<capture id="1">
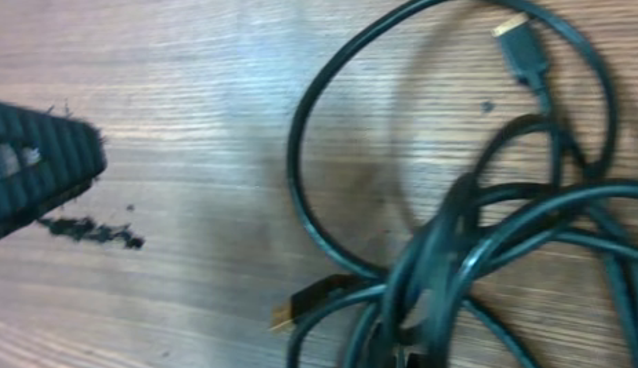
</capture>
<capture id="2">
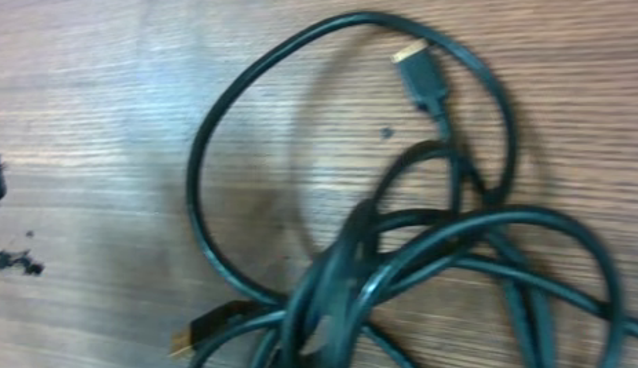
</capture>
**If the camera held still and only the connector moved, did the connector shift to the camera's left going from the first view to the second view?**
Yes.

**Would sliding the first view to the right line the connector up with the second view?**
No.

